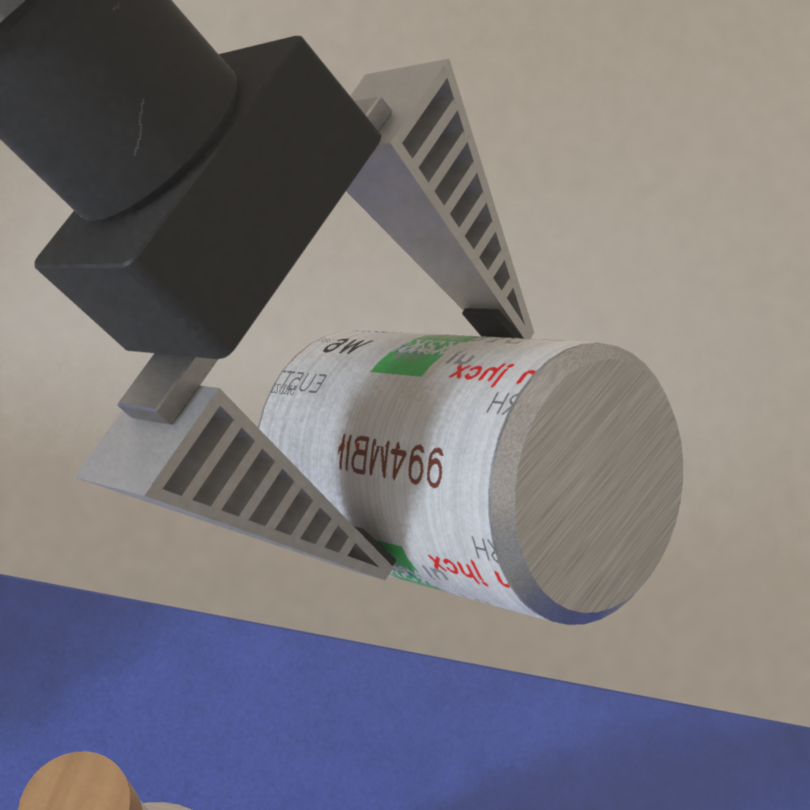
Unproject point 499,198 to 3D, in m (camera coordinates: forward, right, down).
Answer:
(1.993, 0.147, -0.321)

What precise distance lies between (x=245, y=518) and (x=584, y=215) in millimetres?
1717

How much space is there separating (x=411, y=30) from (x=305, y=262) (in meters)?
0.547

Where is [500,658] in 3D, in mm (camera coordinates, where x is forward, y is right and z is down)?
(1562, 117, 310)

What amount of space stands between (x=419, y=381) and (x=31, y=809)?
0.154 meters

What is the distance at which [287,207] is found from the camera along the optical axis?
29.7 cm

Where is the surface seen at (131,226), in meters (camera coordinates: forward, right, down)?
(0.285, -0.061, -0.040)

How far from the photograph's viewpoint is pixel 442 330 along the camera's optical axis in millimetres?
1851

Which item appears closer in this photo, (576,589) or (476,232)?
(576,589)

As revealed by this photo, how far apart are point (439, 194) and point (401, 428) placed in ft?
0.213

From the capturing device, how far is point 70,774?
0.347 metres

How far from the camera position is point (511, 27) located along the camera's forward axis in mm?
2219

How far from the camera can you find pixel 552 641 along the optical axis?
157.3 cm

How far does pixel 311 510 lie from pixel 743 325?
160.0 centimetres

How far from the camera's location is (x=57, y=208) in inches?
79.47

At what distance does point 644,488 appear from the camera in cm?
34.3

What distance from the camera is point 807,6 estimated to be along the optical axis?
2.221m

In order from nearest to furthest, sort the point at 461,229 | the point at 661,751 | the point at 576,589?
the point at 576,589 → the point at 461,229 → the point at 661,751

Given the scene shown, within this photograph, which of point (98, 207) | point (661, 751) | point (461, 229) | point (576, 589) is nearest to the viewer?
point (98, 207)

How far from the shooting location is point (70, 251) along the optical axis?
29.8cm

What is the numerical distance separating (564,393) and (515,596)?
0.052m

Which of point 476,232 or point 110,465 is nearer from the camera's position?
point 110,465
